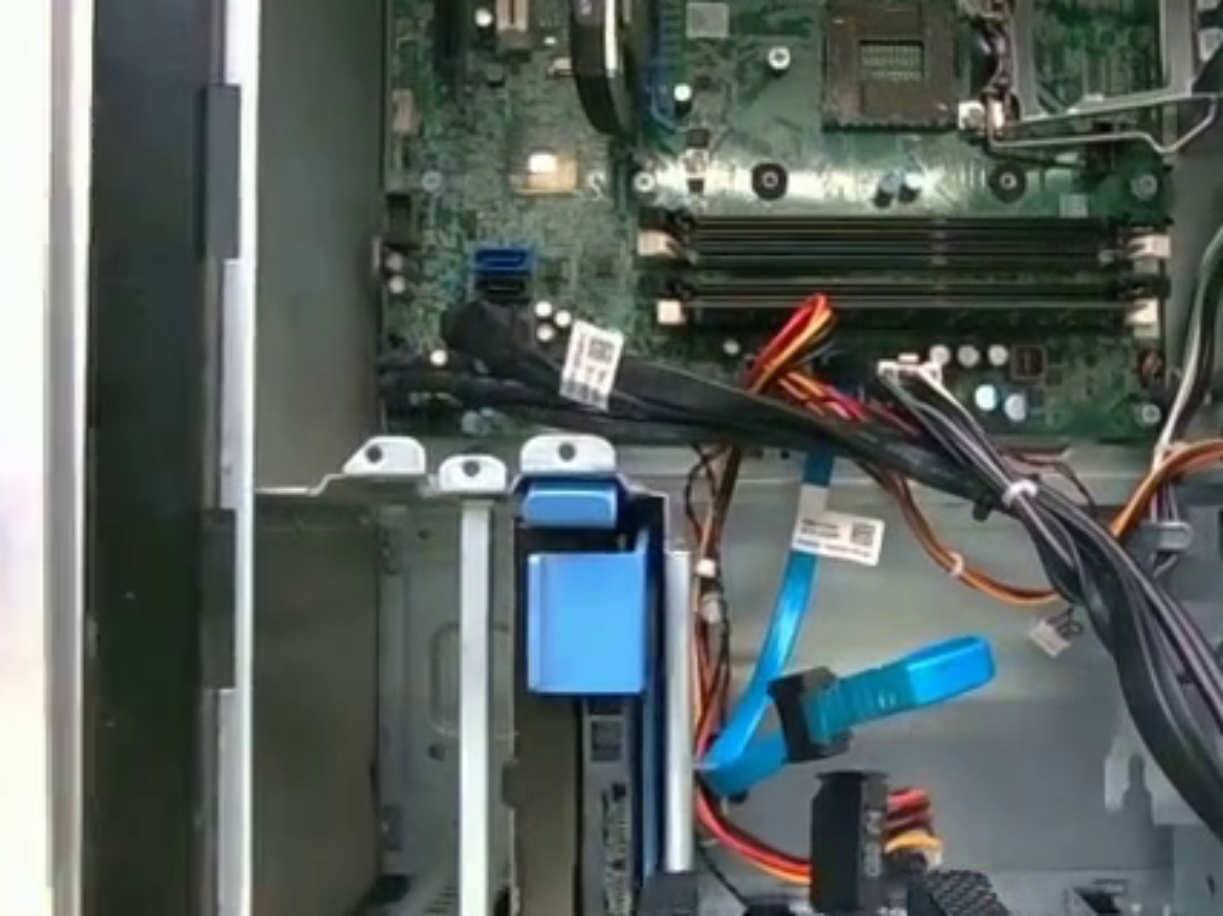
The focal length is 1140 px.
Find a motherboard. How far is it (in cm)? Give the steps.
Pixel: (739, 50)
Endpoints: (393, 95), (1196, 116)
Size in pixels = sqrt((1196 - 393)^2 + (116 - 95)^2) = 803 px
Actual size: about 24.4 cm
Depth = focal length * actual size / size in pixels = 1140 * 24.4 / 803 = 34.6 cm
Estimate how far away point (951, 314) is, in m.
0.34
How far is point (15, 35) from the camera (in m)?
0.37
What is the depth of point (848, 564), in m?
0.37
